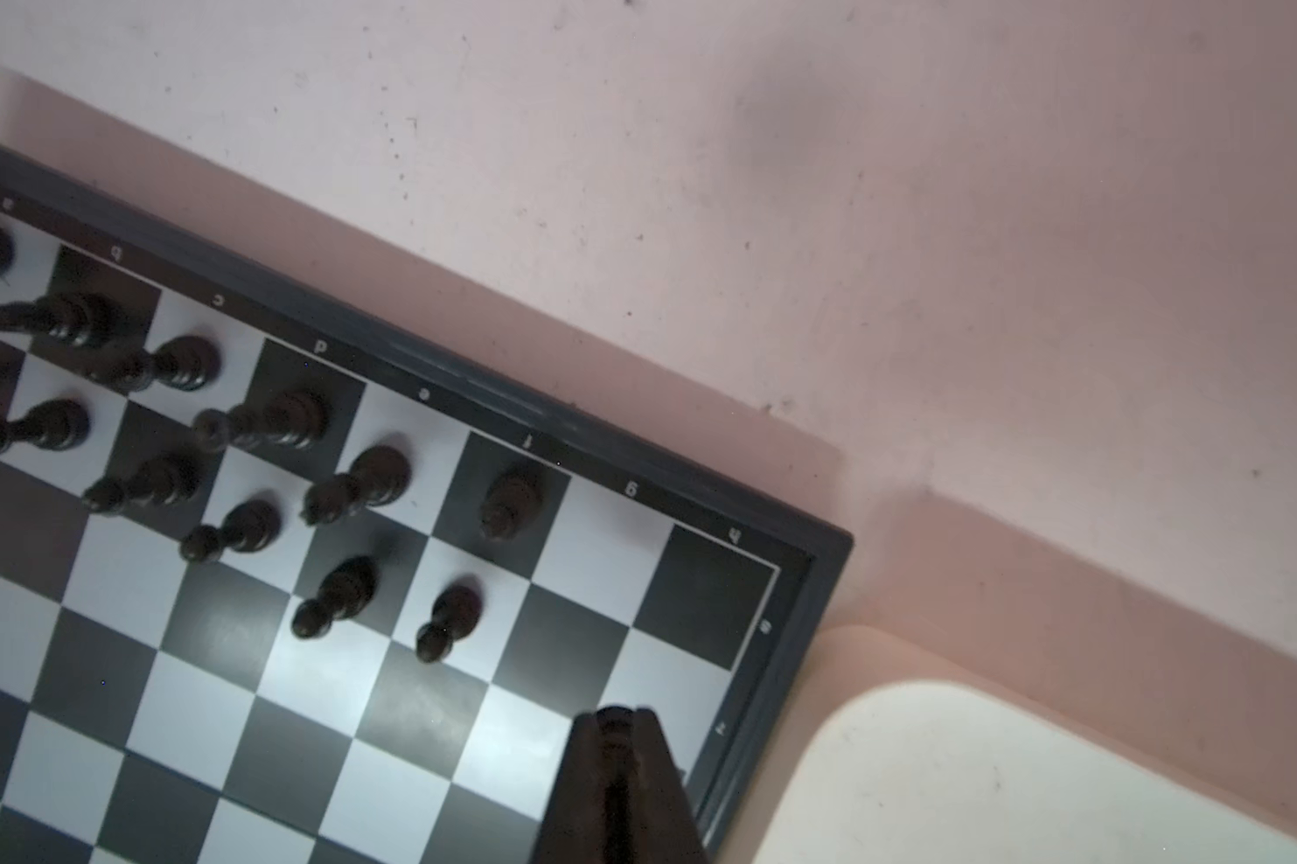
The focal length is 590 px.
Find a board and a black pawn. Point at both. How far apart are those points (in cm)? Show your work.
Board: at (89, 741), depth ≈ 15.6 cm
Black pawn: at (352, 583), depth ≈ 14.5 cm
Offset in the image plane ≈ 8.6 cm
Depth offset = 15.6 - 14.5 = 1.1 cm
Straight-line distance = sqrt(offset in the image plane^2 + depth offset^2) = sqrt(8.6^2 + 1.1^2) = 8.7 cm
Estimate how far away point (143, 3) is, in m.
0.158
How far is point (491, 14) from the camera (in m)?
0.155
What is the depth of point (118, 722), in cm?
15.5
